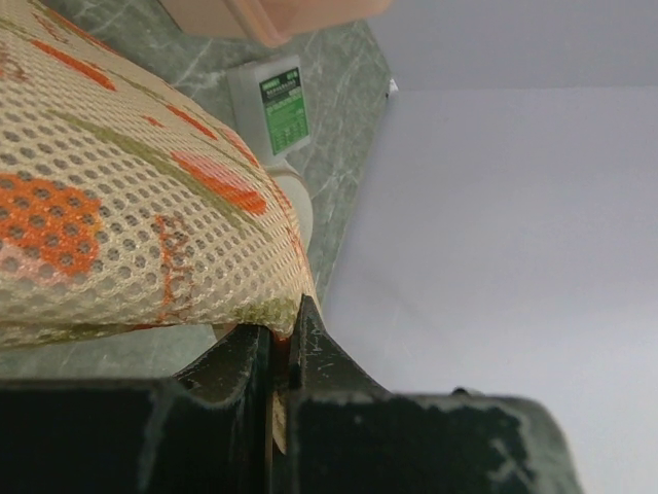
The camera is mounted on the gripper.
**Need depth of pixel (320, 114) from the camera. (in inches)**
~25.2 inches.

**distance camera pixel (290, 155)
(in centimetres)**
~59.5 centimetres.

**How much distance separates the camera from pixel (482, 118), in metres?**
~0.780 metres.

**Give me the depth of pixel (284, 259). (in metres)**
~0.123 metres.

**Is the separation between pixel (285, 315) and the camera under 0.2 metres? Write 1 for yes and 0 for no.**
1

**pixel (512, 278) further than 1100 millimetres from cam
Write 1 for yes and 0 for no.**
0

